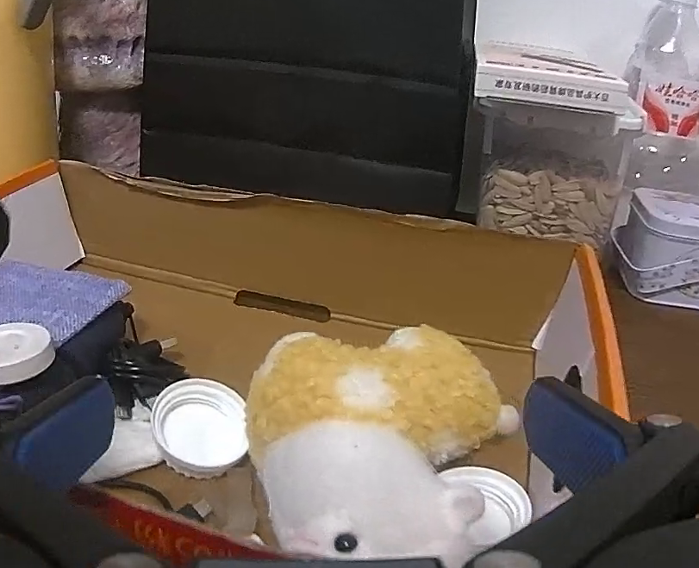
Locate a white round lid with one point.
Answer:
[5,352]

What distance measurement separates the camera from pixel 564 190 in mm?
427

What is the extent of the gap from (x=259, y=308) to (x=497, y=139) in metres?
0.198

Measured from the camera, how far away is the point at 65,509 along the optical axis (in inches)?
2.61

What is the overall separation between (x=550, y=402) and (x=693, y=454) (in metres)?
0.045

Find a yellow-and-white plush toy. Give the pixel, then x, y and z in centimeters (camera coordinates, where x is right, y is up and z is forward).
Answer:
(376, 424), at (0.9, -4.8, 21.7)

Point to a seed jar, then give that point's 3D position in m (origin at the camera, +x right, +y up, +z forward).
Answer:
(548, 184), at (0.138, 0.067, 0.428)

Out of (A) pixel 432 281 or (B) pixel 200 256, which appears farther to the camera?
(B) pixel 200 256

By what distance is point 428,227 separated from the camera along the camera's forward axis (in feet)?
1.105

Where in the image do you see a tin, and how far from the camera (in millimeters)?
(694, 261), 404 millimeters

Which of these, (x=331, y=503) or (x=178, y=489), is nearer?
(x=331, y=503)

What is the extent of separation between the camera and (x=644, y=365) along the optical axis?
1.151 ft

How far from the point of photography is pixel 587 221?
1.416ft

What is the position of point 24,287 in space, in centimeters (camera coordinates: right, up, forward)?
(-16.5, -0.4, 29.9)

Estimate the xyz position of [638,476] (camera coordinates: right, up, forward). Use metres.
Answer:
(0.038, -0.026, 0.076)

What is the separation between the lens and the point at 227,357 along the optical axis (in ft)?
1.102

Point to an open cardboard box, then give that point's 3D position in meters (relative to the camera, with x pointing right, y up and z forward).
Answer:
[323, 252], at (-0.014, 0.017, 0.360)

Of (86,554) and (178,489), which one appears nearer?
(86,554)

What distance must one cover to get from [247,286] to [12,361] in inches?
6.99

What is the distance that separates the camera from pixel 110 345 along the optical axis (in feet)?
0.947

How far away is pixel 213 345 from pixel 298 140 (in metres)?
0.194

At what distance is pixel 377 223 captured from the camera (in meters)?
0.344
